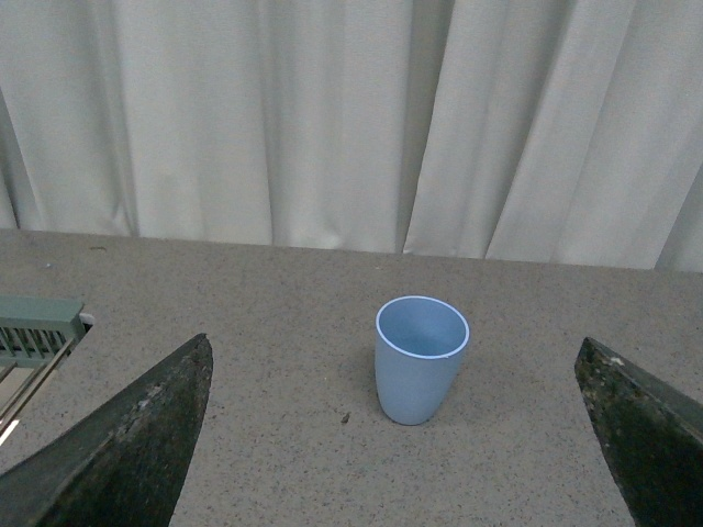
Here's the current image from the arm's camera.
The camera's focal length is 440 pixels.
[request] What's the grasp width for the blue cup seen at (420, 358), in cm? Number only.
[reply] 7.3
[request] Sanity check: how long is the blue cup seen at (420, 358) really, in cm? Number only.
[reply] 11.7
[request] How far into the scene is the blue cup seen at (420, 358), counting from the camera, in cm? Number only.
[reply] 34.3
